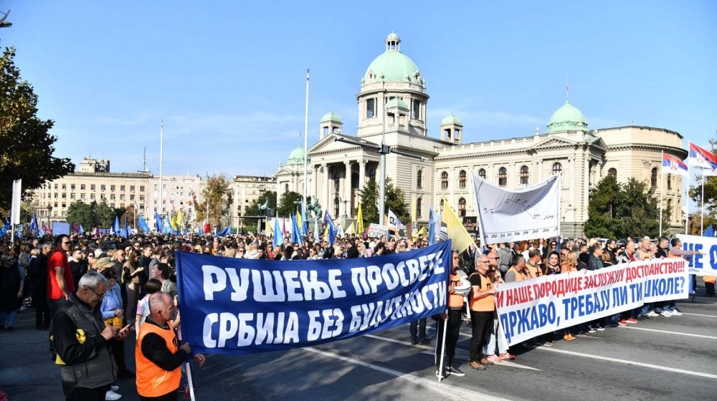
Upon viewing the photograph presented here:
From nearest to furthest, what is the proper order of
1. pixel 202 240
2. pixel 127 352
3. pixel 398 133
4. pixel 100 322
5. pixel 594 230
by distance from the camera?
1. pixel 100 322
2. pixel 127 352
3. pixel 202 240
4. pixel 594 230
5. pixel 398 133

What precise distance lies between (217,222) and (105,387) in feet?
239

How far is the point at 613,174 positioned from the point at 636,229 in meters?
22.1

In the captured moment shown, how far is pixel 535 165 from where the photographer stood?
2729 inches

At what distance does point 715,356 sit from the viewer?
9.35m

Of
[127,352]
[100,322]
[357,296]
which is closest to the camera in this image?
[100,322]

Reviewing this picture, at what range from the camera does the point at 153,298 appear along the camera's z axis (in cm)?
438

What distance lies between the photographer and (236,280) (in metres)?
5.35

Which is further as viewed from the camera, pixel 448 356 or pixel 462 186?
pixel 462 186

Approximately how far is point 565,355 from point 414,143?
233 ft

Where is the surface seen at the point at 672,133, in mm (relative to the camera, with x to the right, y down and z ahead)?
(42249, -9009, 75562)

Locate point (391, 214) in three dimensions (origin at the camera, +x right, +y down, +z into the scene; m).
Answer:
(1.61, 0.67, 27.09)

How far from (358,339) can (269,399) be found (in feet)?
12.7

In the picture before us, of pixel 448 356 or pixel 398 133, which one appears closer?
pixel 448 356

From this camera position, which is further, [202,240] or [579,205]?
[579,205]

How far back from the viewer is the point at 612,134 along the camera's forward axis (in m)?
72.2

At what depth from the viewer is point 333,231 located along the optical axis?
29641 millimetres

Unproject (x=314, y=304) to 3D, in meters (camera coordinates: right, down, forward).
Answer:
(-0.48, 1.12, 6.06)

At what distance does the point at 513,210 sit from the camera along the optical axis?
10797mm

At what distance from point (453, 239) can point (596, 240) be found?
973 cm

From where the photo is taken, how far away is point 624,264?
12.2 meters

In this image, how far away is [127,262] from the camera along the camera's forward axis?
402 inches

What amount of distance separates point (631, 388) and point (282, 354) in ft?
17.0
